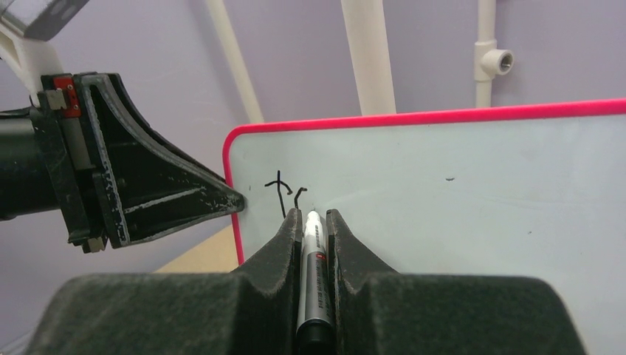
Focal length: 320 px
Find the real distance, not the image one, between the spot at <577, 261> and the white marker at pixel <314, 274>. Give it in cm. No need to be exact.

13 centimetres.

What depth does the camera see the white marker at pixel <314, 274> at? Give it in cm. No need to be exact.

10 centimetres.

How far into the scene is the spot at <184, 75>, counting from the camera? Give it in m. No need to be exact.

0.52 metres.

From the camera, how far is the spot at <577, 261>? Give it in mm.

144 millimetres.

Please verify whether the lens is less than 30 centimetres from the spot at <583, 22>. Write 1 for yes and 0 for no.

0

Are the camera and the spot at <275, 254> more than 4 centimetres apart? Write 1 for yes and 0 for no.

1

